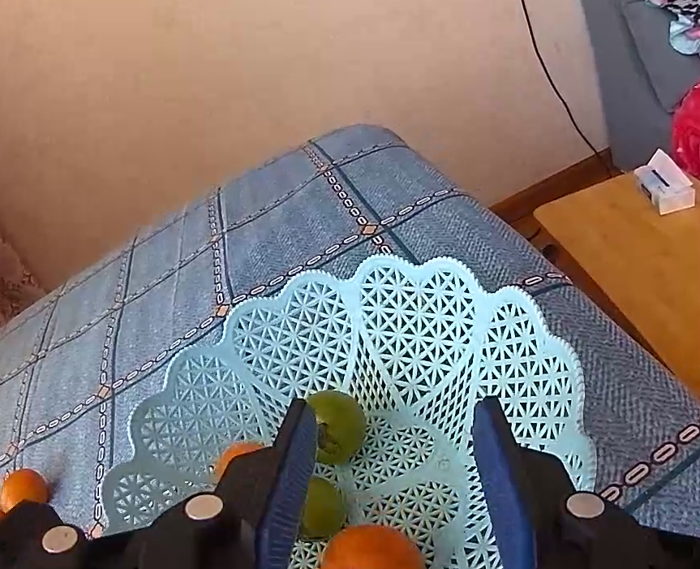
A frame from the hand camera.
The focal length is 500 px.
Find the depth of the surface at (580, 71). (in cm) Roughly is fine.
128 cm

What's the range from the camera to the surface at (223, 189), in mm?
569 mm

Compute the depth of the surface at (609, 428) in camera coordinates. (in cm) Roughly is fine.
19 cm

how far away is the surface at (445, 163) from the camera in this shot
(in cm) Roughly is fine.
134 cm

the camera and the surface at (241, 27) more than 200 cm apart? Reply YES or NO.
NO

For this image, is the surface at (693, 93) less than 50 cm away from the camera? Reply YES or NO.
NO

